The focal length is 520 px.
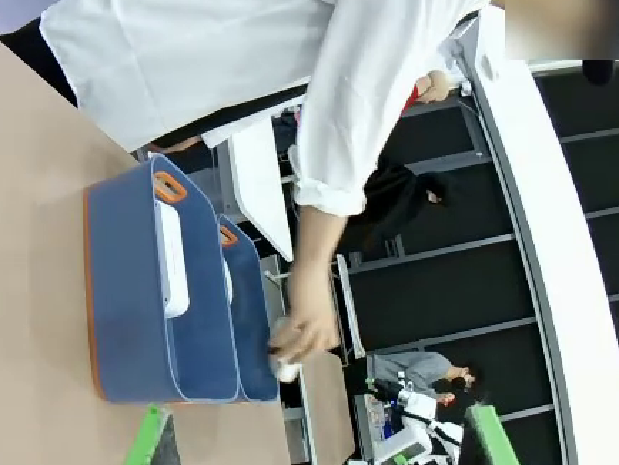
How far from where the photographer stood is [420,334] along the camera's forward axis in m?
3.736

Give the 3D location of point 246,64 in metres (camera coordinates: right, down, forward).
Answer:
(-0.092, -0.247, 0.731)

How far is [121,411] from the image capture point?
20.33 inches

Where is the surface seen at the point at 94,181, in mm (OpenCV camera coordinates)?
(-261, -65, 593)

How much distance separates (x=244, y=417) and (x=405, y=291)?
308.4 centimetres

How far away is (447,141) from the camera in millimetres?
4124

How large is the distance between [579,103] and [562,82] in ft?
0.824

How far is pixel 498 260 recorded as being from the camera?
3779mm

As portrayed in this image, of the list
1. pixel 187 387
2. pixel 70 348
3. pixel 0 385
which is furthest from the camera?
pixel 187 387

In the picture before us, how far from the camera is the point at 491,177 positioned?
3976 mm

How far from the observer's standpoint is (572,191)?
12.374ft

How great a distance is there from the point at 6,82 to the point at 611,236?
4187 mm

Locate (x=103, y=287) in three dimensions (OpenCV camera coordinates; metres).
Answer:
(-0.218, 0.056, 0.517)

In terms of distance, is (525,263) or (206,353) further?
(525,263)

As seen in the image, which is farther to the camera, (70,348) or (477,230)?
(477,230)

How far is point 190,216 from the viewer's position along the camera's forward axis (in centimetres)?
71.3

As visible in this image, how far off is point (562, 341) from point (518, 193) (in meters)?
1.196

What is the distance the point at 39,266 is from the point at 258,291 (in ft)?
1.549

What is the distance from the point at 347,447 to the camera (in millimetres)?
2272

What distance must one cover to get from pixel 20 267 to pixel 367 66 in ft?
1.622

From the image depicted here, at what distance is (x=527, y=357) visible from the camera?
11.564 feet

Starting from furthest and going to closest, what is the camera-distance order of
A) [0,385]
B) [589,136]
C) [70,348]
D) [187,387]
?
[589,136] > [187,387] > [70,348] > [0,385]

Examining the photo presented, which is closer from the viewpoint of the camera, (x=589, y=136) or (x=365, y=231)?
(x=365, y=231)
